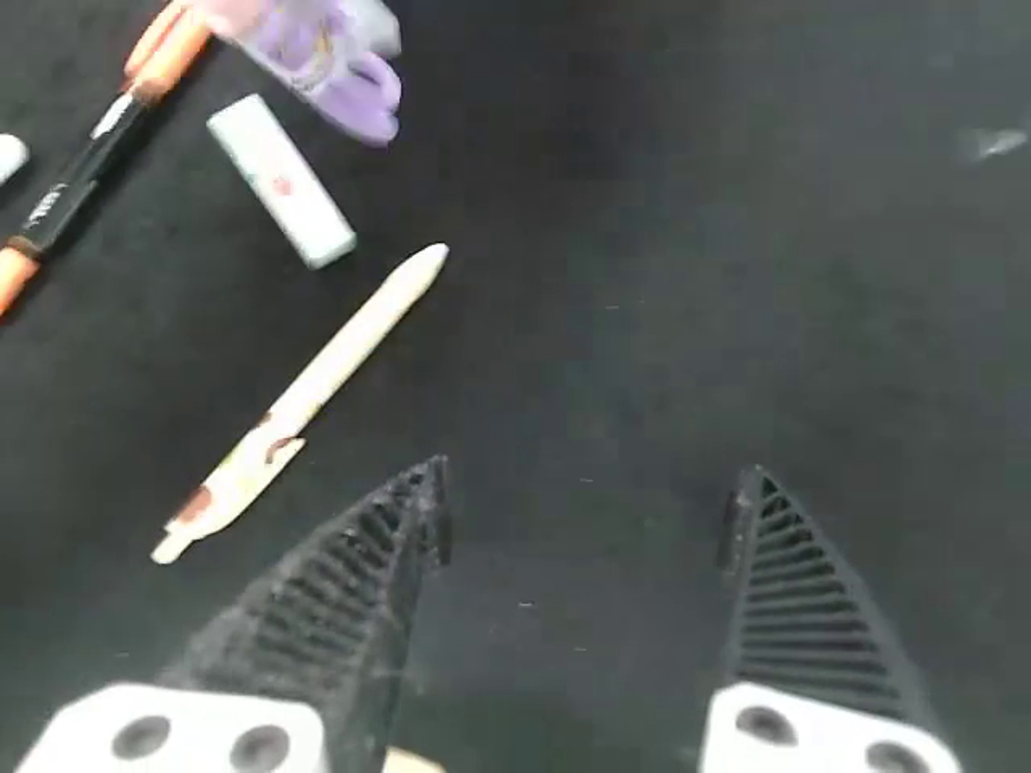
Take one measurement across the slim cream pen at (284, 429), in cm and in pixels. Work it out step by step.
Actual size ≈ 14.6 cm
Endpoints: (165, 563), (446, 247)
Apparent size = sqrt((446 - 165)^2 + (563 - 247)^2) = 423 px
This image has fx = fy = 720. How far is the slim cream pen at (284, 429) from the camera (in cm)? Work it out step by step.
Depth = focal length * actual size / apparent size = 720 * 14.6 / 423 = 24.9 cm
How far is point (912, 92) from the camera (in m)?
0.33
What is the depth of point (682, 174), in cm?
29.8
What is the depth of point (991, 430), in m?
0.31
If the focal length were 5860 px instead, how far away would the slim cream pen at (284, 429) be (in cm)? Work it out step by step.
Depth = focal length * actual size / apparent size = 5860 * 14.6 / 423 = 202.3 cm
